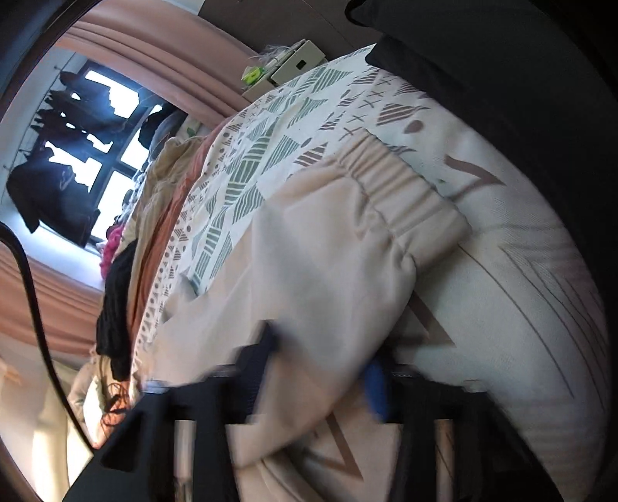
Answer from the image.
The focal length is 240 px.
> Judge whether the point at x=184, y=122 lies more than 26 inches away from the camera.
yes
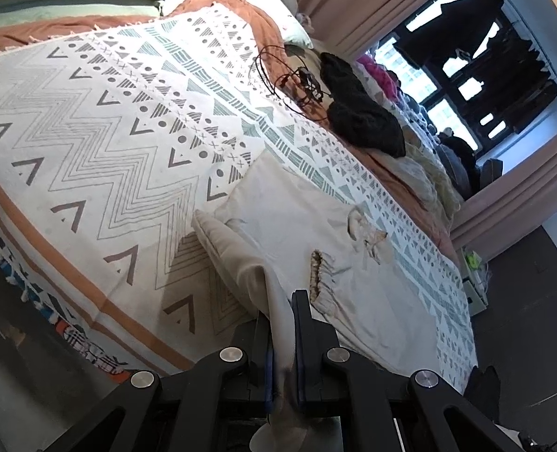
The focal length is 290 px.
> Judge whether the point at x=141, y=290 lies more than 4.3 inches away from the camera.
yes
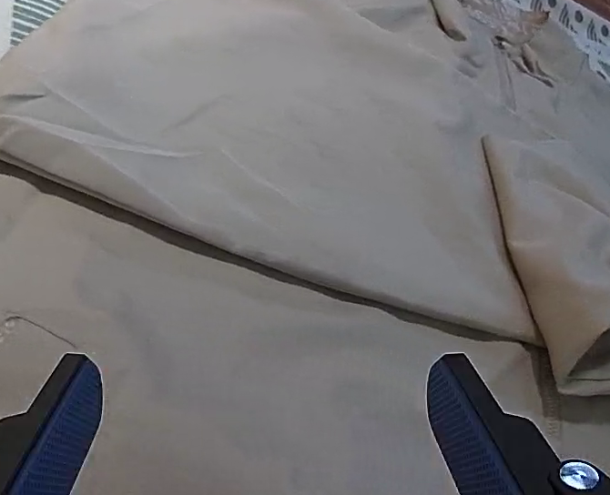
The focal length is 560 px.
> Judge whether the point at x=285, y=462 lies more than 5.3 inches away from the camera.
yes
